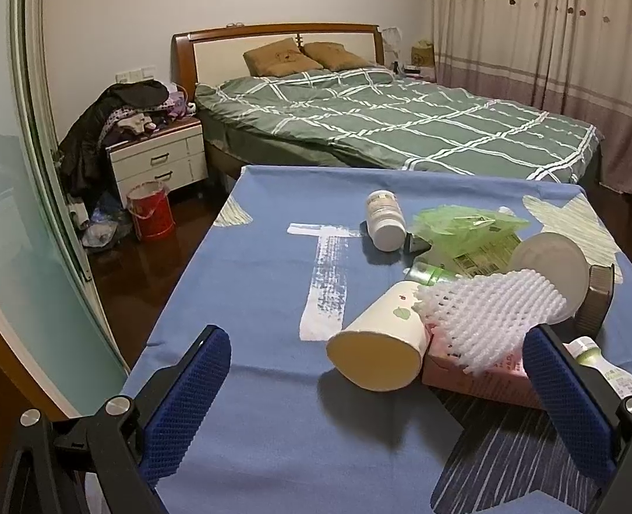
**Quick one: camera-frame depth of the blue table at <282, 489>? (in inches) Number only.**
8.5

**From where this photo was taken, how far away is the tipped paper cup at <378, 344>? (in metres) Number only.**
0.252

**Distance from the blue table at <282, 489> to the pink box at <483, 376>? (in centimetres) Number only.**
17.3

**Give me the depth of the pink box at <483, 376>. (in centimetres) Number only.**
24.5

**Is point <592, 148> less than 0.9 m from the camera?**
nope

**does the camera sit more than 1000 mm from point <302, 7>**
yep

